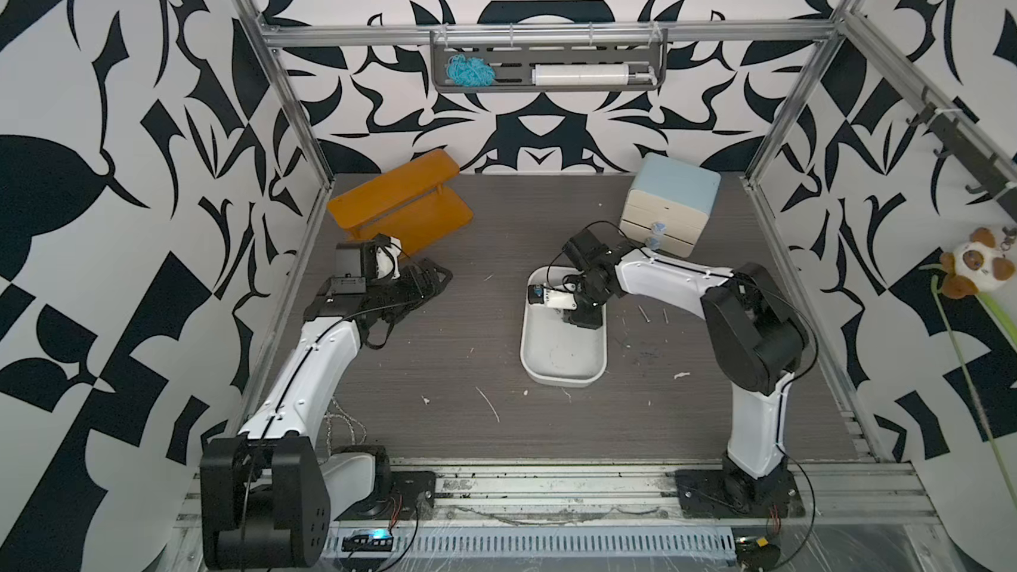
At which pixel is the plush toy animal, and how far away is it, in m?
(975, 265), 0.611 m
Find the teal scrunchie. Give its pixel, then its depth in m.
(471, 71), 0.919 m
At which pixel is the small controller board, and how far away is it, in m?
(381, 540), 0.734 m
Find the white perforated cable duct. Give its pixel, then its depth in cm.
(418, 544), 71.1 cm
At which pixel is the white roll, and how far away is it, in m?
(543, 74), 0.916 m
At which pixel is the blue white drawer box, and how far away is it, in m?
(668, 206), 0.968 m
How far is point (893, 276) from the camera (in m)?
0.822
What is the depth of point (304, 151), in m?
1.161
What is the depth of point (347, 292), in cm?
65.2
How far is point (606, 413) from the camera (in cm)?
83.9
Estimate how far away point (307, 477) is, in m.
0.417
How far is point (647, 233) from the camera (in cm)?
102.4
